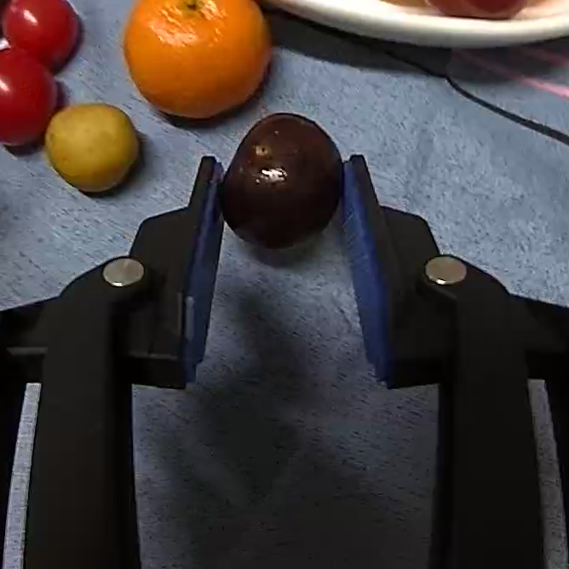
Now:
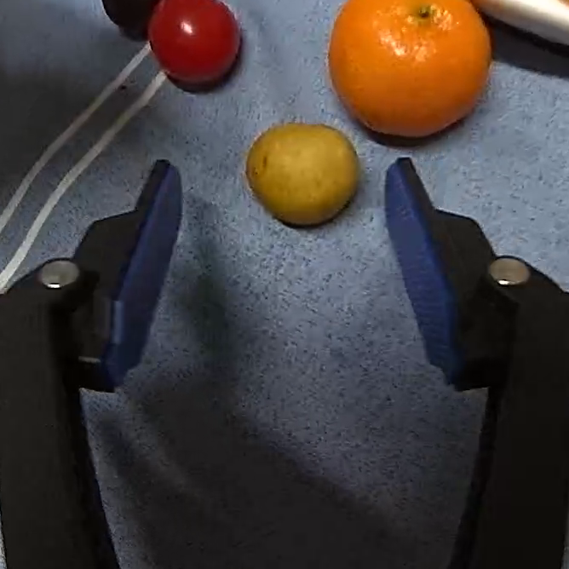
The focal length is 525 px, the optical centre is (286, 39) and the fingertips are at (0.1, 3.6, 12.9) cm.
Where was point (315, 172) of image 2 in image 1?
[88, 146]
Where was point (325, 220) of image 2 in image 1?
[110, 189]
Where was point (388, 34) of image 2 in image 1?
[156, 24]
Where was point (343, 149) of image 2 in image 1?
[119, 127]
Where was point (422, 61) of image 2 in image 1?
[182, 47]
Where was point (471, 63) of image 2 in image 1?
[236, 50]
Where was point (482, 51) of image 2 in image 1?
[253, 39]
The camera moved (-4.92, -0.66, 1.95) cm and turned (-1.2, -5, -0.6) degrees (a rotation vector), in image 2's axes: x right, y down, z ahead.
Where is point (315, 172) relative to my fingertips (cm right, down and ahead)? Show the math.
In image 1: (88, 146)
Lens distortion: too large to triangulate
Depth ≈ 12.1 cm
Right of the camera = (x - centre x) · depth / focal length = (315 - 286) · 12.1 / 525 = 0.7 cm
Down from the camera = (y - centre y) · depth / focal length = (172 - 39) · 12.1 / 525 = 3.1 cm
Offset = (right, down, depth) - fingertips = (0.7, 3.1, 12.1) - (0.1, 3.6, 12.9) = (0.6, -0.5, -0.8) cm
Between the fingers? yes
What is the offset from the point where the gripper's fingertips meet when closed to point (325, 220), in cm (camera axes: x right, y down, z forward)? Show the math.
In image 1: (110, 189)
Lens distortion: too large to triangulate
Depth ≈ 12.7 cm
Right of the camera ≈ 1.0 cm
Down from the camera ≈ 4.6 cm
Offset = (right, down, depth) - fingertips = (1.0, 4.6, 12.7) - (0.1, 3.6, 12.9) = (0.9, 1.0, -0.2) cm
Between the fingers? yes
